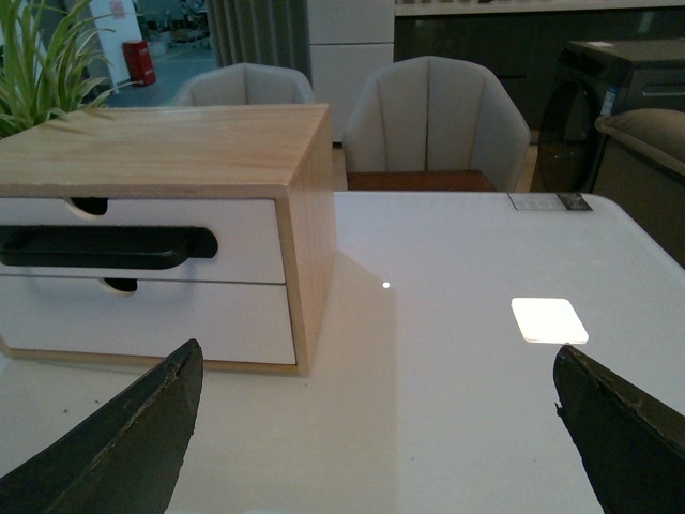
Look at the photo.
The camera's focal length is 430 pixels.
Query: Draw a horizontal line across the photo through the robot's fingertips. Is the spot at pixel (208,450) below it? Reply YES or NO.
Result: YES
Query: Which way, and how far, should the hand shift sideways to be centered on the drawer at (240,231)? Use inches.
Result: 3.6 inches to the left
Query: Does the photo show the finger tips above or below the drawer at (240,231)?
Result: below
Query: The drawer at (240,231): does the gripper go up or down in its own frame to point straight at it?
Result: down
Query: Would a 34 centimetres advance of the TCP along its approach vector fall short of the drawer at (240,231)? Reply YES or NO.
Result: NO
